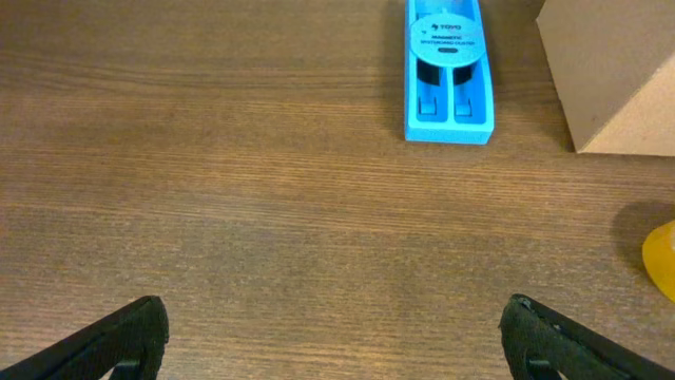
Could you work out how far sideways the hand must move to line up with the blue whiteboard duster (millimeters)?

72 millimeters to the right

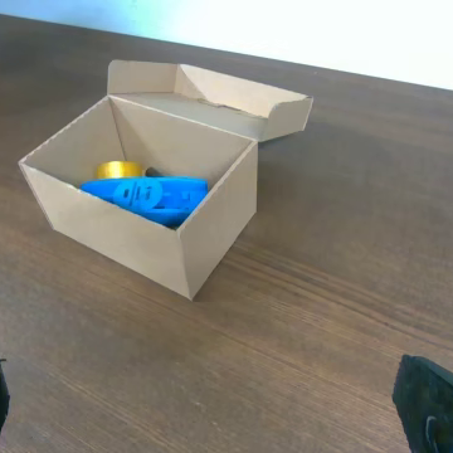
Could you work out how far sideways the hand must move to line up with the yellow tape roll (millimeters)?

98 millimeters to the left

